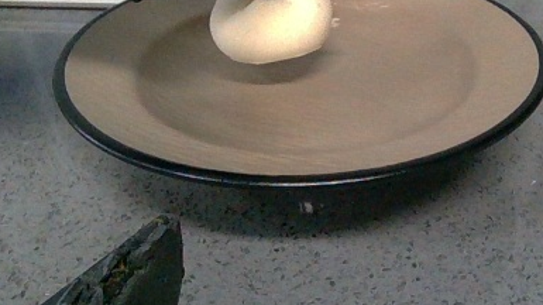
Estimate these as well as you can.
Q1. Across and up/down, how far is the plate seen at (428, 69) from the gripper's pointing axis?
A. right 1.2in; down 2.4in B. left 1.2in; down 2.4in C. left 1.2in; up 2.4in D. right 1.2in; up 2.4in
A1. A. right 1.2in; down 2.4in

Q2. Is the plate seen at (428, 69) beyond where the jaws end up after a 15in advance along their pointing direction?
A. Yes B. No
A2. B. No

